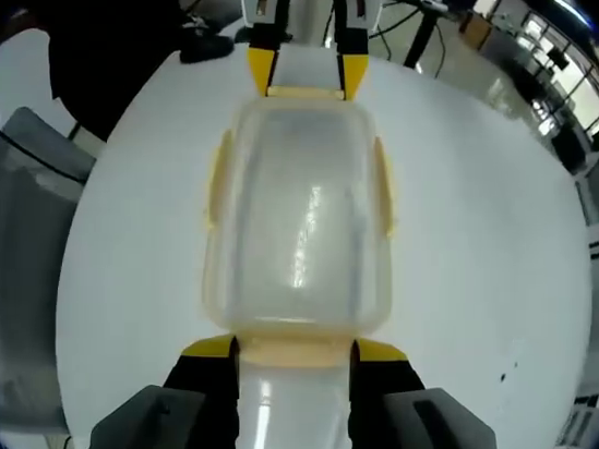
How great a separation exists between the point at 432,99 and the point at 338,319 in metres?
0.36

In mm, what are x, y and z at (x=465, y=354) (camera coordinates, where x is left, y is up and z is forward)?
(-178, -133, 169)

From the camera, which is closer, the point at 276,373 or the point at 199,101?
the point at 276,373

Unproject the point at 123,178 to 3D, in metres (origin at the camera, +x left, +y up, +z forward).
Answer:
(0.206, 0.058, 0.212)

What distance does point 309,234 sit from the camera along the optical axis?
7.04 inches

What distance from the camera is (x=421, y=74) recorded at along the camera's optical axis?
1.053 feet

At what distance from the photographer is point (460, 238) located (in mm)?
211

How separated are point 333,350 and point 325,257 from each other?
78 millimetres

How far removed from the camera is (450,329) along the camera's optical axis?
0.18 metres

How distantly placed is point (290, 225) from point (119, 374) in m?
0.23

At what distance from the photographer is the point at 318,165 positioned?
0.663ft

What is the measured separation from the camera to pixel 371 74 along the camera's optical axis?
0.30 metres

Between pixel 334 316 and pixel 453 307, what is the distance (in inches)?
5.29

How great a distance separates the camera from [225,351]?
83mm

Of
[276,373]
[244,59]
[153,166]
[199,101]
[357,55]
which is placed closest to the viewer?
[357,55]

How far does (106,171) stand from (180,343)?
0.23m

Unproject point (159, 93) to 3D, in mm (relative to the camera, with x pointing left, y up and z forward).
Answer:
(209, 205, 265)

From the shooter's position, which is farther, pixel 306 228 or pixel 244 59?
pixel 244 59

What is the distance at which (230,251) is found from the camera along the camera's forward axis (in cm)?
17.3

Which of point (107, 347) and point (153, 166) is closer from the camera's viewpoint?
point (107, 347)

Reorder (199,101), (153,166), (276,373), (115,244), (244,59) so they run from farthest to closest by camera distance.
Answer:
(244,59) > (199,101) > (153,166) > (115,244) > (276,373)

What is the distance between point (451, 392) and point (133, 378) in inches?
12.71

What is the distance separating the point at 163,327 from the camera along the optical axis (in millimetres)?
165
